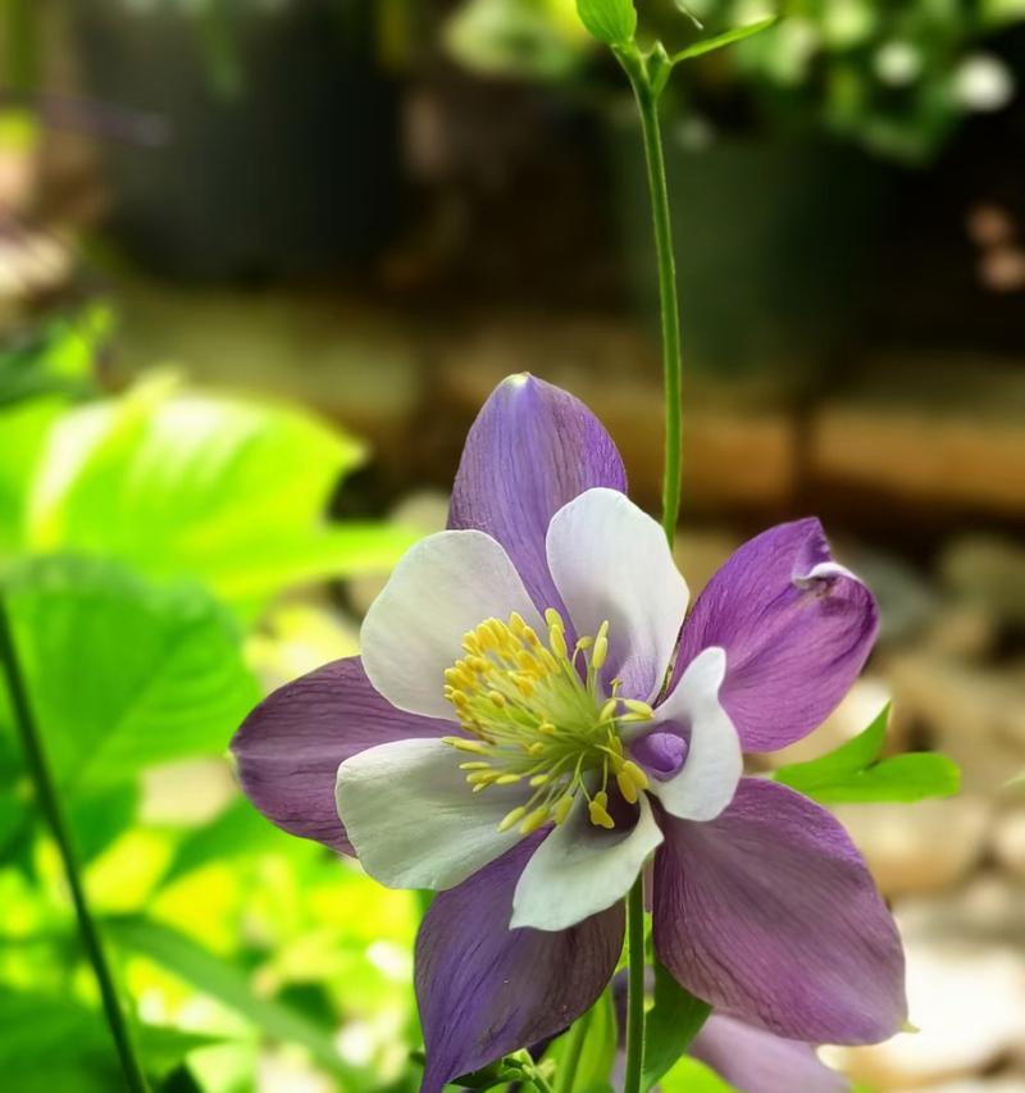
From this vantage point, how far off is the purple petal located at (x=779, y=919)? ~8.9 in
Figure out whether the spot at pixel (x=132, y=690) or the spot at pixel (x=390, y=824) is nearer the camera. the spot at pixel (x=390, y=824)
How much distance separates the camera from the green flower stem located at (x=666, y=260)? ~8.8 in
hey which is further back, the spot at pixel (x=771, y=710) or the spot at pixel (x=73, y=637) the spot at pixel (x=73, y=637)
depth from camera for the columbine flower located at (x=587, y=755) ~9.4 in
How far off is the purple petal located at (x=779, y=919) from the columbine flower located at (x=587, y=755)? ~1.0 in
What's the 3D distance the green flower stem located at (x=666, y=260) to the spot at pixel (x=73, y=637)? ~5.9 in
